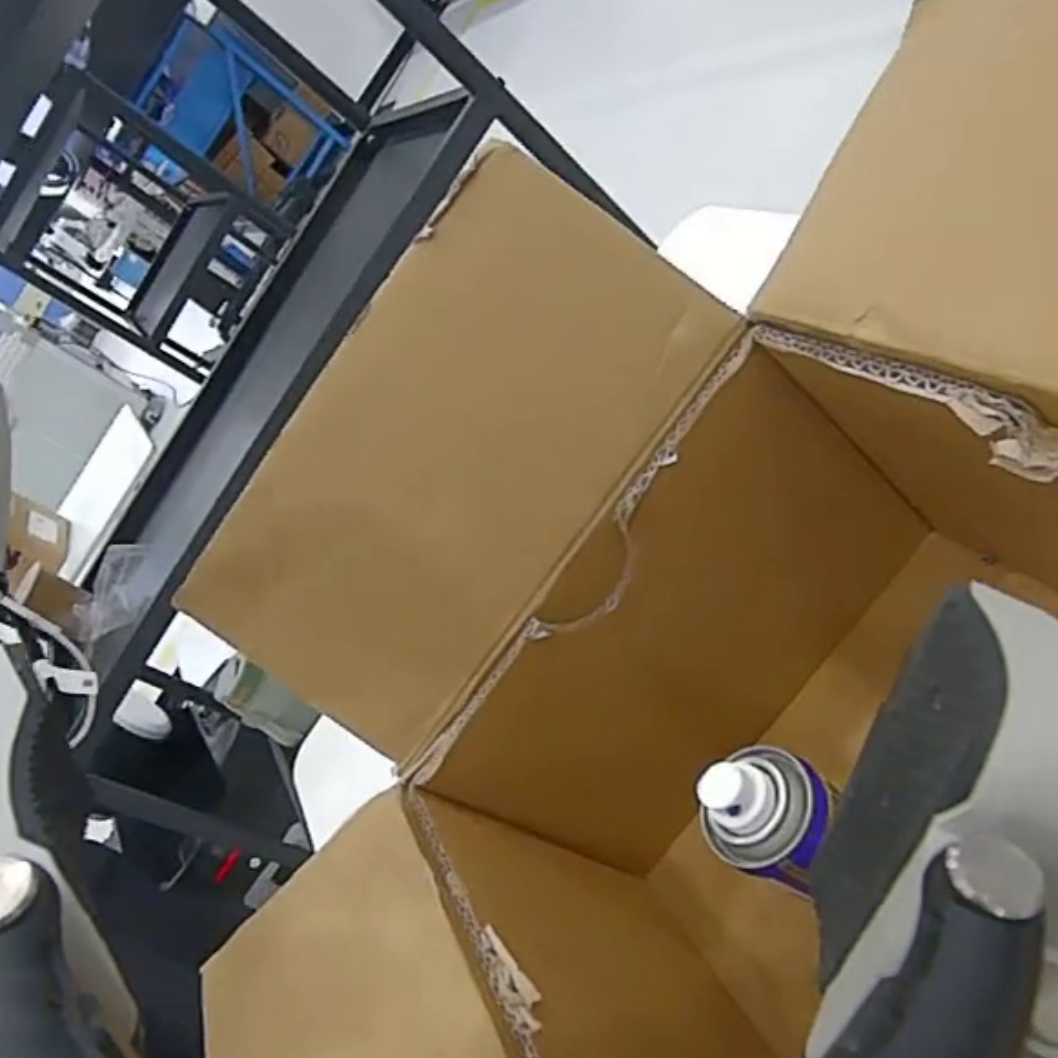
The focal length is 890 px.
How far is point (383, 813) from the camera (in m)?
0.363
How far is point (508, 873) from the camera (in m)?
0.353
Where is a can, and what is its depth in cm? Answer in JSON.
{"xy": [762, 809], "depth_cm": 29.9}
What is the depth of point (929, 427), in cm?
29.1
